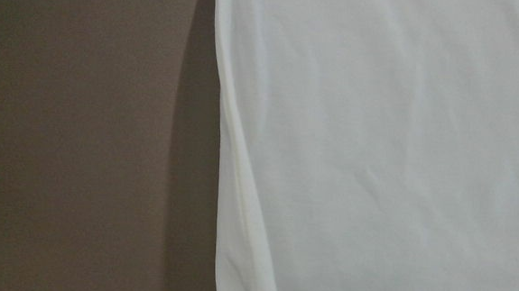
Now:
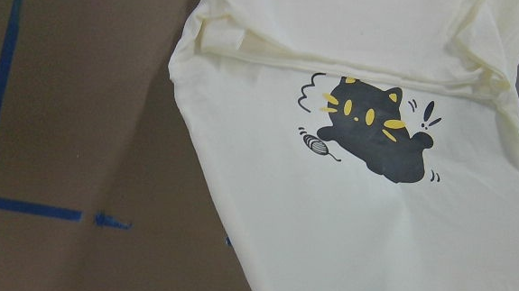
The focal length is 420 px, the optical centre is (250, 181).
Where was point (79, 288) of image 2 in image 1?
out of view
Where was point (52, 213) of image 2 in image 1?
out of view
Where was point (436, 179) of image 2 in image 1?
out of view
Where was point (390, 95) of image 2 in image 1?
out of view
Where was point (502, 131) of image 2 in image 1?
out of view
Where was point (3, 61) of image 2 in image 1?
out of view
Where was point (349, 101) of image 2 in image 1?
out of view
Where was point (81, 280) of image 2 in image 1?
out of view
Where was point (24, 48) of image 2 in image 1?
out of view
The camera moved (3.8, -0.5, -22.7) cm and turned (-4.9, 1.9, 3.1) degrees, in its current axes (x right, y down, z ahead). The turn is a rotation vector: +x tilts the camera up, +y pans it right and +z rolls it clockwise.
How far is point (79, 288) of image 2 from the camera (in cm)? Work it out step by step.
Match in image 1: out of view, so can't triangulate
Depth ≈ 39.7 cm
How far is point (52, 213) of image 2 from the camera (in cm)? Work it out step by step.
Match in image 1: out of view, so can't triangulate
Depth ≈ 39.2 cm
